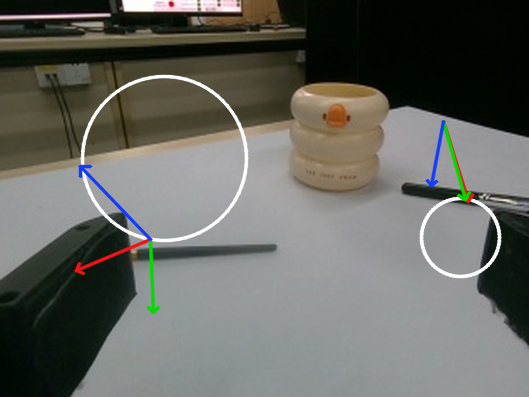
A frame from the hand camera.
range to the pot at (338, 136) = 36.3 cm
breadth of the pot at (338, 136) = 9.9 cm
